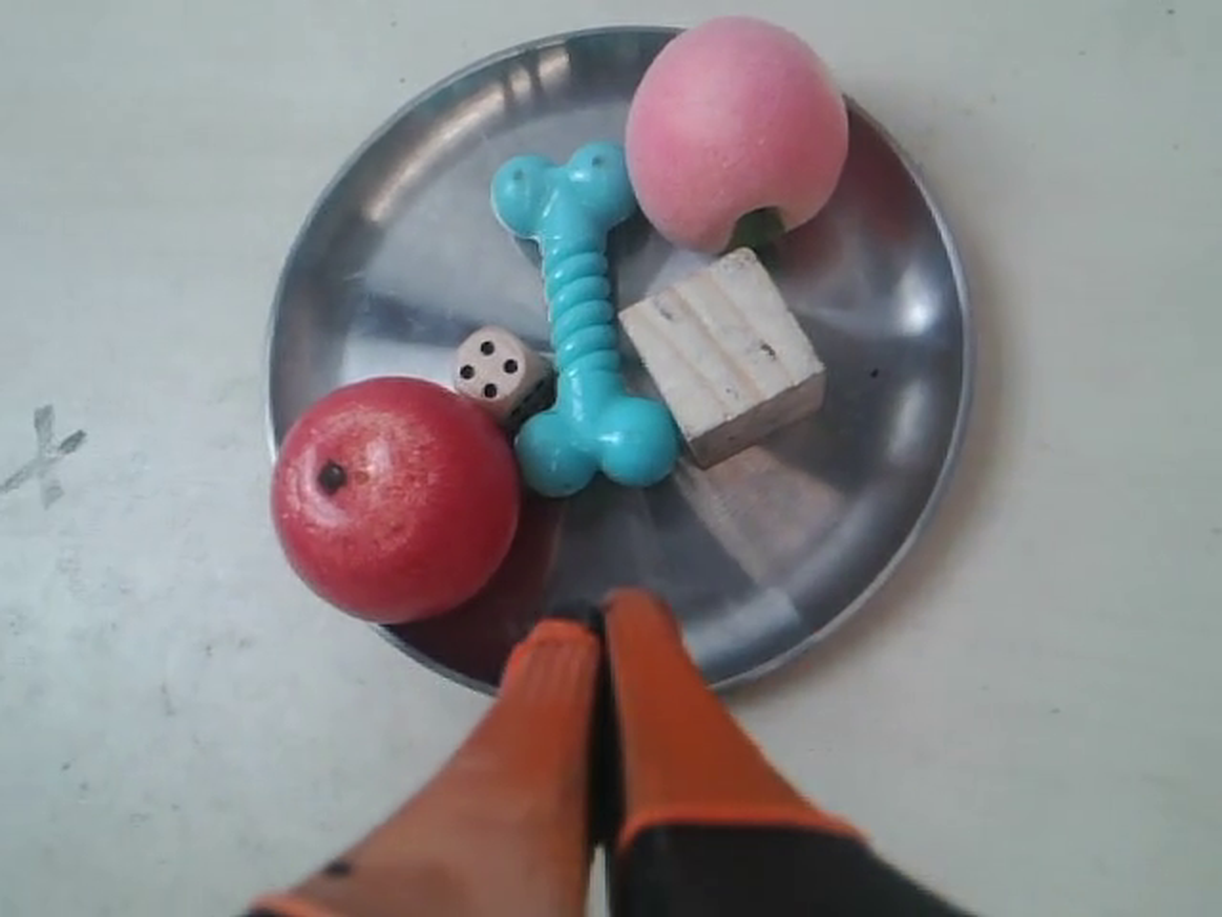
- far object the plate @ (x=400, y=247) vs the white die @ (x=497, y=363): plate
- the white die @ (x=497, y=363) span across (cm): 2.6
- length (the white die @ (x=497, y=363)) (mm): 37
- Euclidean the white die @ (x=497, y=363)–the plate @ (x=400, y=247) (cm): 8.8
